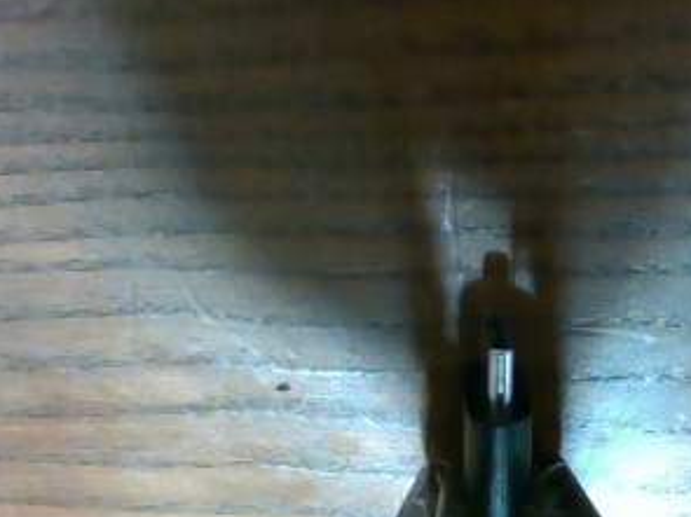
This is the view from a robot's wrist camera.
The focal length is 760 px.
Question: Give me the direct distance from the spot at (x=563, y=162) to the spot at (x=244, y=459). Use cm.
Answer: approximately 6 cm

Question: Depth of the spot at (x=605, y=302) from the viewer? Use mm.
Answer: approximately 74 mm

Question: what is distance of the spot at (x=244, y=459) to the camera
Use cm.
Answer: approximately 10 cm

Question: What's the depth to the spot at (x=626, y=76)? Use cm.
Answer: approximately 6 cm

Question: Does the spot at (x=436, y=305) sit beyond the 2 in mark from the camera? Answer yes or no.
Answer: yes

